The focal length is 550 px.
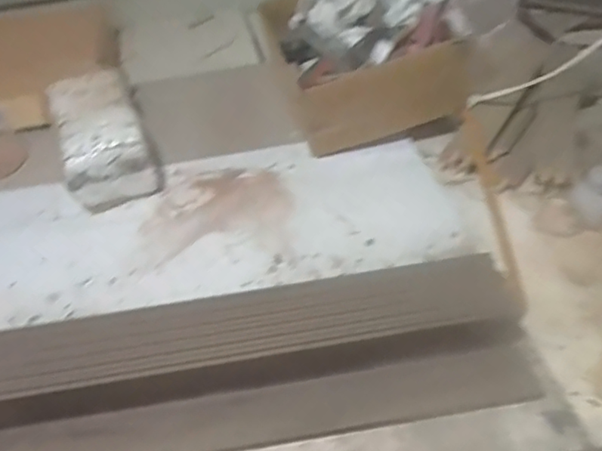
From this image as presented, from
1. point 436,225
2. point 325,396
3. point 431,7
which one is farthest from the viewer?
point 431,7

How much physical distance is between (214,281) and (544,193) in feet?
1.712

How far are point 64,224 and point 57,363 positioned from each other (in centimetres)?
33.0

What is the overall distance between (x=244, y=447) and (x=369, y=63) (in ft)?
1.817

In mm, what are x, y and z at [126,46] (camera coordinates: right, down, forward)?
(-374, -375, 1213)

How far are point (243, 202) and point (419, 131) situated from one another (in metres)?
0.319

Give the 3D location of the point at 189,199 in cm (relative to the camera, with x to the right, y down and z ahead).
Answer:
(-17.4, -3.7, 85.6)

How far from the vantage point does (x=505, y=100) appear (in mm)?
934

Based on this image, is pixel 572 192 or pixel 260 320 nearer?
pixel 260 320

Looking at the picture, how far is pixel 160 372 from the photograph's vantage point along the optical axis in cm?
55.4

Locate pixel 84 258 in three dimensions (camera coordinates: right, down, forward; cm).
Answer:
(-31.1, 4.9, 77.6)

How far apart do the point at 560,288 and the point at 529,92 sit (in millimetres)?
379

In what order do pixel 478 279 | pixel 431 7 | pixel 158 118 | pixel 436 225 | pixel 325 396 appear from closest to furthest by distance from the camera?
pixel 325 396, pixel 478 279, pixel 436 225, pixel 431 7, pixel 158 118

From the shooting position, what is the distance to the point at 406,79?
856 millimetres

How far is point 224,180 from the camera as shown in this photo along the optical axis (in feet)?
2.926

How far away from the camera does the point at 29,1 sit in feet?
4.085

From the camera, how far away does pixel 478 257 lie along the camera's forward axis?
25.50 inches

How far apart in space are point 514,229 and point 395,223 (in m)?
0.165

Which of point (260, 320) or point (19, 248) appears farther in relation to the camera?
point (19, 248)

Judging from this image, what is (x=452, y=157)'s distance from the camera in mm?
878

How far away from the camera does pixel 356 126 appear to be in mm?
868

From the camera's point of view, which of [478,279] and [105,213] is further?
[105,213]

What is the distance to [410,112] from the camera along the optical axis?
0.895 m
